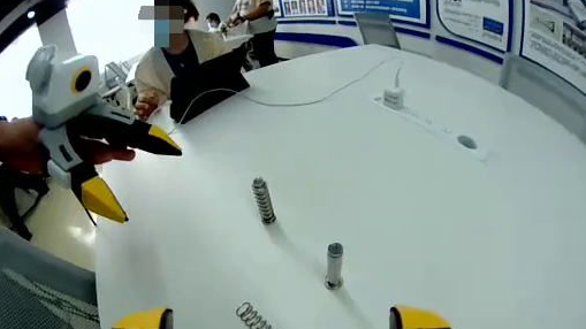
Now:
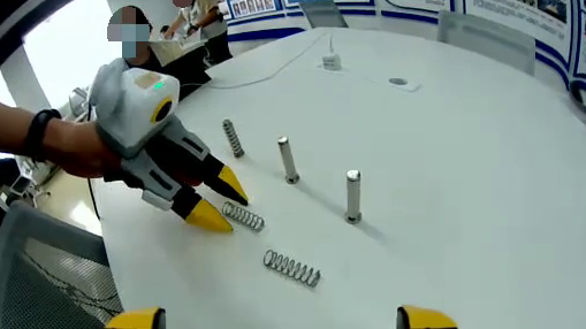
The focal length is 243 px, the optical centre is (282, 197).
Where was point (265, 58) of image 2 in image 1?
[314, 72]
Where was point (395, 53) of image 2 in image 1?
[460, 97]
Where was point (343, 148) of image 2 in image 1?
[403, 245]
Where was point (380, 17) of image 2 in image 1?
[434, 42]
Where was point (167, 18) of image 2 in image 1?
[216, 5]
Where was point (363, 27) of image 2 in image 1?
[415, 50]
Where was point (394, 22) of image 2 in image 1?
[448, 50]
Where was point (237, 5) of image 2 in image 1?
[288, 3]
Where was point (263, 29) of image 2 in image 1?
[311, 32]
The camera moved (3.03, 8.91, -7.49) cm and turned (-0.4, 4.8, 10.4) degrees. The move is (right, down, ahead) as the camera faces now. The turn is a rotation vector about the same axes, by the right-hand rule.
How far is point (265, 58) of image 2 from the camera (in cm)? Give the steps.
Same point in image 1: (314, 72)
Lens distortion: too large to triangulate
Estimated depth ≈ 72.0 cm
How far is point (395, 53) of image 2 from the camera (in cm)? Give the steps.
Same point in image 1: (460, 97)
Lens distortion: too large to triangulate
Estimated depth ≈ 56.7 cm
